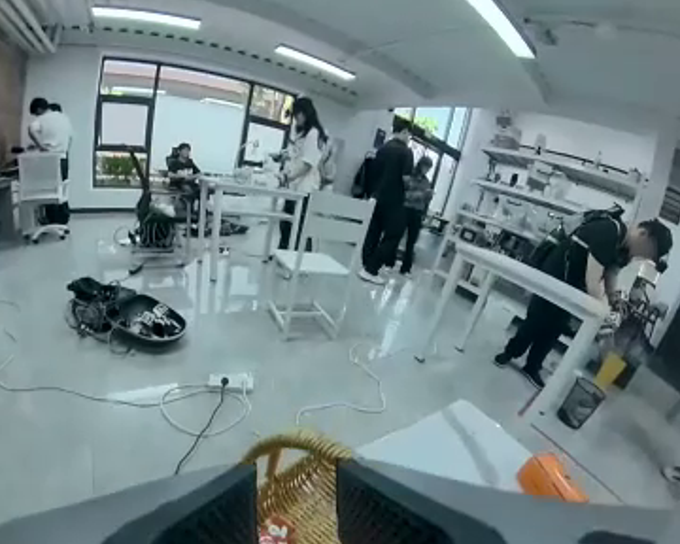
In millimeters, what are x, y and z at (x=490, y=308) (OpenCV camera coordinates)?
(1671, 364, 3032)

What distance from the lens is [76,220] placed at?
3.205 m

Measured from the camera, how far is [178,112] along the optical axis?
4.234 meters

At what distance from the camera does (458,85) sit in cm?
397.1

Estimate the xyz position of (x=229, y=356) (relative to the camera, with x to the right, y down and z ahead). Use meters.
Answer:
(-0.554, 0.418, 1.320)

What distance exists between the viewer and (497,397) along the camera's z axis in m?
1.600

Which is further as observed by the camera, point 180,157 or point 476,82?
point 180,157

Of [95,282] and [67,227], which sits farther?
[67,227]

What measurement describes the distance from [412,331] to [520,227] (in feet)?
6.365

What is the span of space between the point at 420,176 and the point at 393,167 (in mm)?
507

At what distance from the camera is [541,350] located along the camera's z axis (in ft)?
6.232

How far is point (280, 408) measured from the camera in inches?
42.40

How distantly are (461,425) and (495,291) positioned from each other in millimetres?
3272

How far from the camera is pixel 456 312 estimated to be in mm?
2970

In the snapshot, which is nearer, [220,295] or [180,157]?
[220,295]

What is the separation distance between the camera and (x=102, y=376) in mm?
913

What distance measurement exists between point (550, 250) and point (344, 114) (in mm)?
5058
